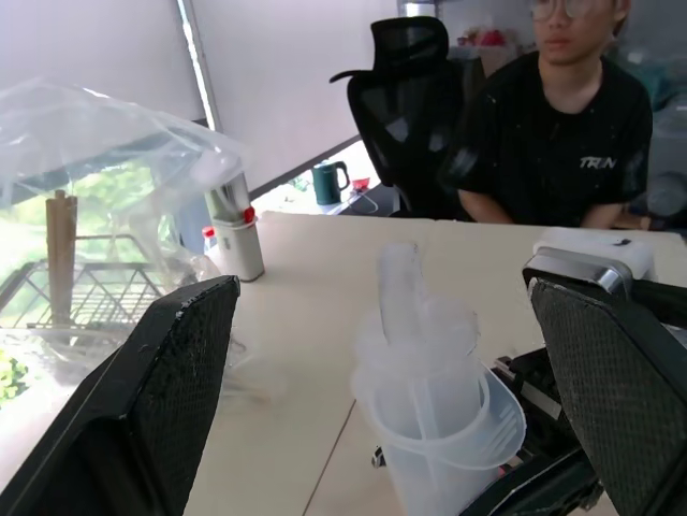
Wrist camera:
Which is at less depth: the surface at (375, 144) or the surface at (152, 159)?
surface at (152, 159)
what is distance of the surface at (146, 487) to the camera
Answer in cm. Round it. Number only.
6
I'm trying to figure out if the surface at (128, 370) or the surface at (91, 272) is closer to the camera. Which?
surface at (128, 370)
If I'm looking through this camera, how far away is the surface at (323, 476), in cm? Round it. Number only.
37
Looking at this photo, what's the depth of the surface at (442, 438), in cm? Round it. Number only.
14
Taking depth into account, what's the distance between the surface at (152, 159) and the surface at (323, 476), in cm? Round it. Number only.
31
